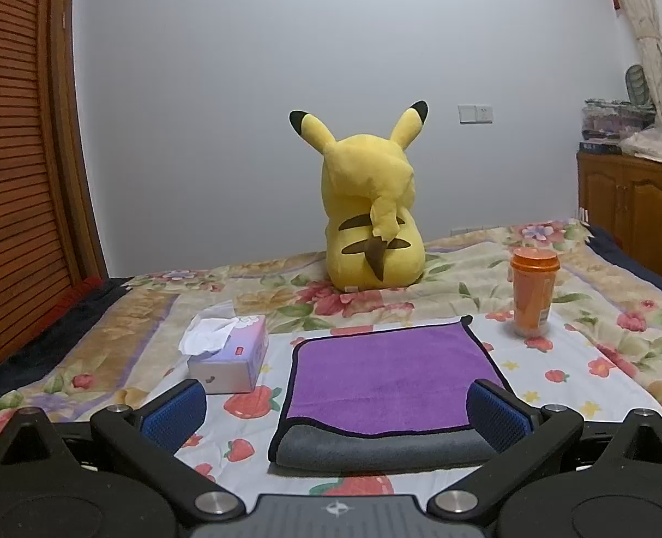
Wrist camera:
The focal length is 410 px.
Q1. Is the distance from the camera to the spot at pixel (x=482, y=196) greater than the distance to the spot at pixel (x=528, y=399)? Return a boolean.
A1. true

Q2. How far back from the lens is the spot at pixel (x=257, y=219)? Reply in plain English.
A2. 194 cm, roughly.

Q3. If I'm looking through this camera, how far away is the spot at pixel (x=333, y=79)? Reply in plain English.
A3. The camera is 176 cm from the spot at pixel (x=333, y=79).

Q4. Depth of the spot at pixel (x=226, y=161) from the viewer? Reply in plain English.
A4. Close to 186 cm.

Q5. How far from the camera would you say the spot at pixel (x=359, y=207) is? Reply in plain English.
A5. I'd say 92 cm.

Q6. Can you tell how far the spot at pixel (x=427, y=136) is from the camera? Reply in plain English.
A6. Roughly 184 cm.

